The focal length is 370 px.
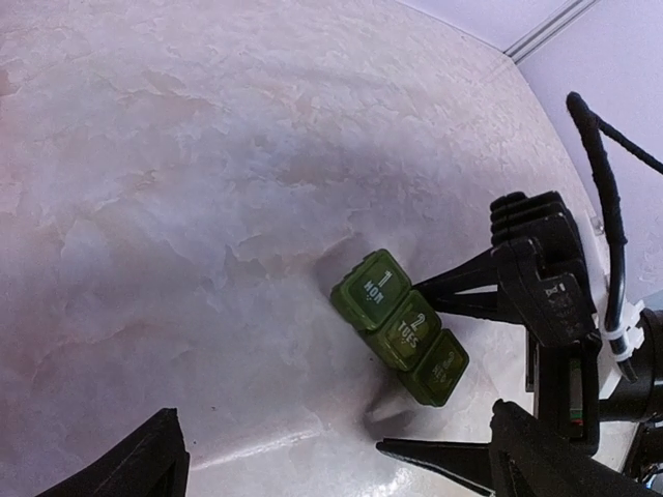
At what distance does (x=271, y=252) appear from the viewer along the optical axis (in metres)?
0.19

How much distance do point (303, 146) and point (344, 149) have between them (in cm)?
3.3

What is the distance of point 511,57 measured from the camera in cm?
66.2

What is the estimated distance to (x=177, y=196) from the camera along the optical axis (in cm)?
17.3

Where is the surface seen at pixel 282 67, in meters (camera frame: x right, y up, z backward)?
(-0.037, 0.134, -0.246)

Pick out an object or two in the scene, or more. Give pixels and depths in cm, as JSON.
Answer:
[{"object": "containers", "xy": [400, 331], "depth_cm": 18.3}]

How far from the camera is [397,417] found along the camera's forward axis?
19.2 cm

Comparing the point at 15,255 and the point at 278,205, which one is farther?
the point at 278,205

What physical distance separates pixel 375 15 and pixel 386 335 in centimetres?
36.4

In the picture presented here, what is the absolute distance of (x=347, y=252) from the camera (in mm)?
215

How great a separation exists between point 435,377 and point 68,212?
20.3 cm

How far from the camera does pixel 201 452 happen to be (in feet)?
0.44

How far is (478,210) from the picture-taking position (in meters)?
0.31

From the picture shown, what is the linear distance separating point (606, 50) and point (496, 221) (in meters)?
0.75

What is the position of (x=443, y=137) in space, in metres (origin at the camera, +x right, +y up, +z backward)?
(0.105, 0.106, -0.324)

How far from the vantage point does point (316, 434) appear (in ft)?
0.54

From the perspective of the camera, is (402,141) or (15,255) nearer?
(15,255)

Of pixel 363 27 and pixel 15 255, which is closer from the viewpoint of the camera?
pixel 15 255
